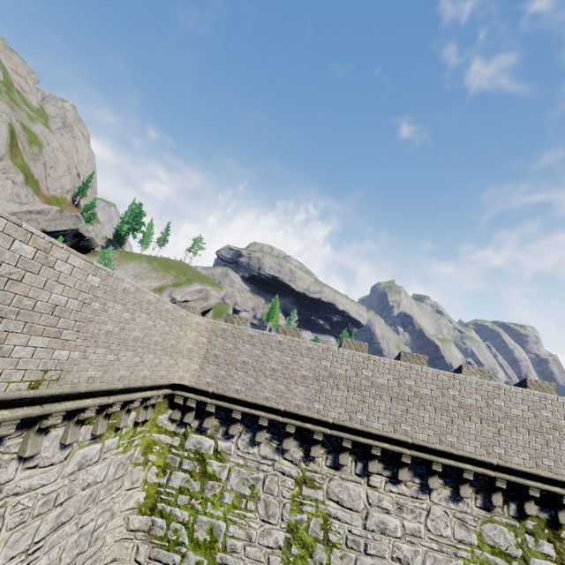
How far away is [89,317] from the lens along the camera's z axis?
5.82 meters

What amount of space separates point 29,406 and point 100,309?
202cm

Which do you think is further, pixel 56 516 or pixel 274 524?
pixel 274 524

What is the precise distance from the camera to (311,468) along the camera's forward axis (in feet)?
32.6

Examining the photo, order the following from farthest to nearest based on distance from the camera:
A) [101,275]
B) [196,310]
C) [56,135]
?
[56,135] → [196,310] → [101,275]

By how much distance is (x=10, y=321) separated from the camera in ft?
14.1

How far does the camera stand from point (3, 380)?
4371mm

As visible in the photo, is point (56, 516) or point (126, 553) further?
point (126, 553)

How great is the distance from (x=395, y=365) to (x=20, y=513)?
417 inches

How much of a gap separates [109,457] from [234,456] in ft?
13.1

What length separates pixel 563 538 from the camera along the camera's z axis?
8.95 metres

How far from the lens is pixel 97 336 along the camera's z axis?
6.15 m

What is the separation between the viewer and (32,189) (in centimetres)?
5569

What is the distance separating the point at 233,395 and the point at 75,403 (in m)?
5.25

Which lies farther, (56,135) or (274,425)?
(56,135)

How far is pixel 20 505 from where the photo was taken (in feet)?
18.6

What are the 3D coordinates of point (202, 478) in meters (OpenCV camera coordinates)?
(-2.83, 6.96, 10.01)

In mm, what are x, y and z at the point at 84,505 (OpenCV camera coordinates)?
(-5317, 5980, 7578)

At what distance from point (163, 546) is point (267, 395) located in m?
5.92

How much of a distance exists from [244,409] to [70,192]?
256ft

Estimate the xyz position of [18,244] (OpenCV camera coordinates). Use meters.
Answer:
(-3.92, -0.57, 4.20)

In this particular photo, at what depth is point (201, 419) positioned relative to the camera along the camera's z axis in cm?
1059

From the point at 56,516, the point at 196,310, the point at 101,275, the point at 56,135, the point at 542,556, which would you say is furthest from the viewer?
the point at 56,135
